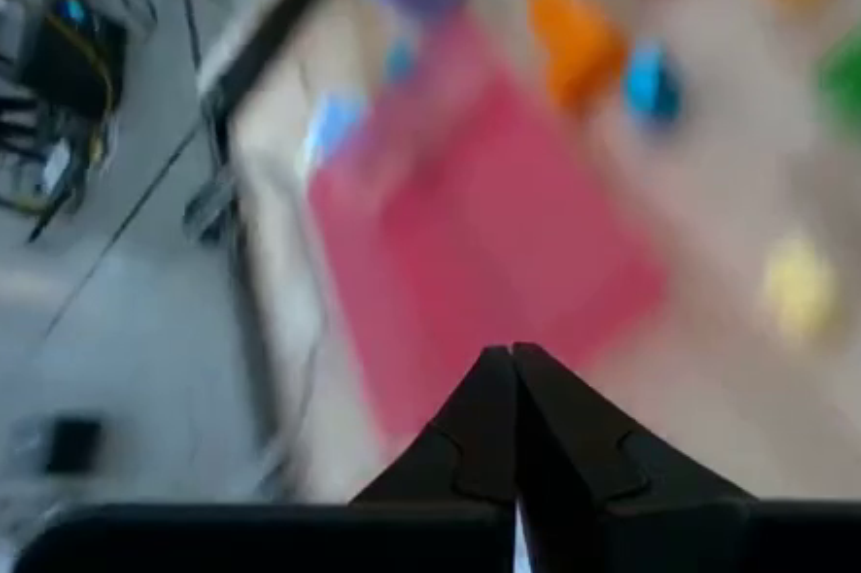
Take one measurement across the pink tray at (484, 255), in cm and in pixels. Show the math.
Actual size ≈ 18.9 cm
Edges: (343, 312), (576, 153)
Size in pixels = √((576 − 343)² + (312 − 153)²) = 282 px
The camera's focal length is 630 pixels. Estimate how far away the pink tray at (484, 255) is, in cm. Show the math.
Depth = focal length × actual size ÷ size in pixels = 630 × 18.9 ÷ 282 = 42.2 cm
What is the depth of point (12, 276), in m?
4.454
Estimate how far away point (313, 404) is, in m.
0.518
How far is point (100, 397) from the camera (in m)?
2.999
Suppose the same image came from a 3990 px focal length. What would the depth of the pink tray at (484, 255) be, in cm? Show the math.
Depth = focal length × actual size ÷ size in pixels = 3990 × 18.9 ÷ 282 = 267.4 cm
